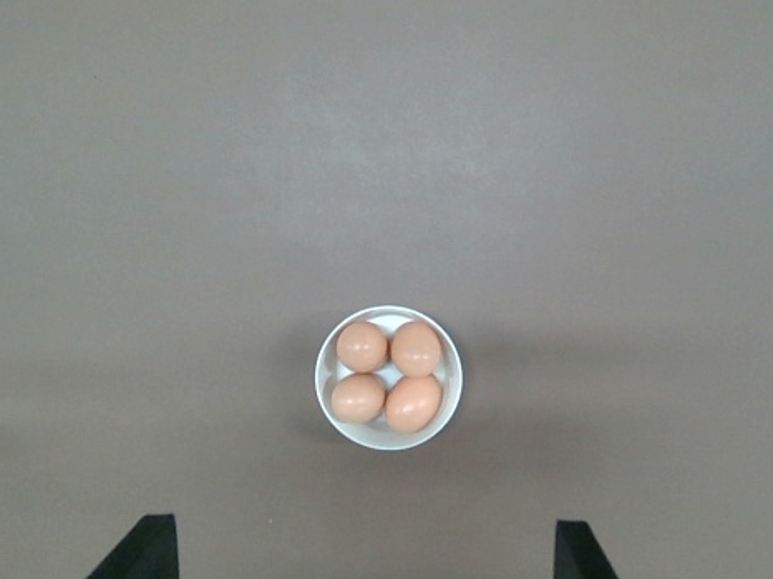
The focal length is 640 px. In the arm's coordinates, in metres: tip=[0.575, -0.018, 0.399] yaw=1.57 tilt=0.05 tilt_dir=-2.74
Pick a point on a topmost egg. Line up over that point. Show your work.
Topmost egg: pixel (415, 342)
Spot straight below the gripper: (404, 342)
Error right in the picture ≈ 0.009 m
Error up in the picture ≈ 0.000 m
Picture right, in the arm's axes = (cos(yaw), sin(yaw)) = (cos(1.57), sin(1.57)) = (0.001, 1.000)
Picture up, in the arm's axes = (-sin(yaw), cos(yaw)) = (-1.000, 0.001)
Move = error right × picture right + error up × picture up = 0.009 × (0.001, 1.000) + 0.000 × (-1.000, 0.001) = (0.000, 0.009) m
New position = tip + move = (0.575, -0.018) + (0.000, 0.009) = (0.575, -0.009) m
Length of the move = √(0.000² + 0.009²) = 0.009 m
Lined up before moving (within 0.02 m)? 0.009 < 0.02, so yes
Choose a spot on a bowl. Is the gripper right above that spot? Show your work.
Bowl: pixel (388, 317)
Spot straight below the gripper: (404, 342)
Error right in the picture ≈ -0.014 m
Error up in the picture ≈ 0.018 m
Picture right, in the arm's axes = (cos(yaw), sin(yaw)) = (cos(1.57), sin(1.57)) = (0.001, 1.000)
Picture up, in the arm's axes = (-sin(yaw), cos(yaw)) = (-1.000, 0.001)
Move = error right × picture right + error up × picture up = -0.014 × (0.001, 1.000) + 0.018 × (-1.000, 0.001) = (-0.018, -0.014) m
New position = tip + move = (0.575, -0.018) + (-0.018, -0.014) = (0.557, -0.032) m
Length of the move = √((-0.018)² + (-0.014)²) = 0.023 m
Lined up (within 0.02 m)? 0.023 ≥ 0.02, so no
